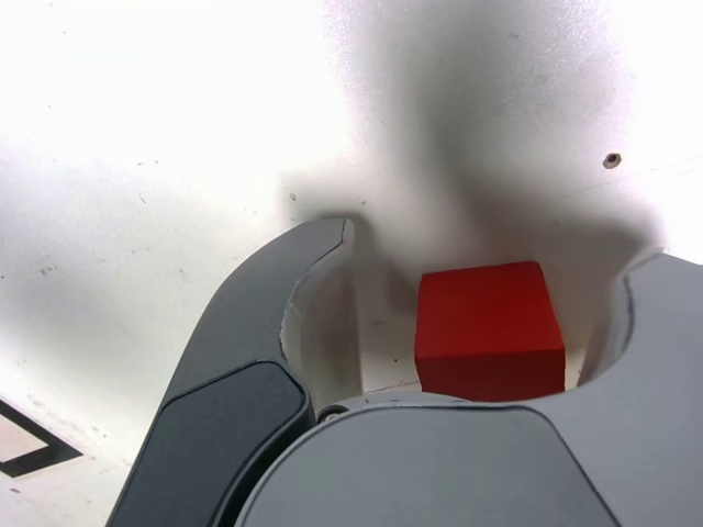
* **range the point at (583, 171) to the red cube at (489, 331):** 5 centimetres
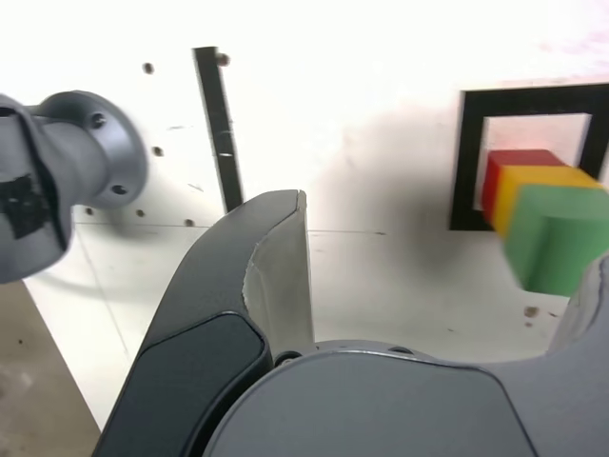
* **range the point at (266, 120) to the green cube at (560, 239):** 21 centimetres
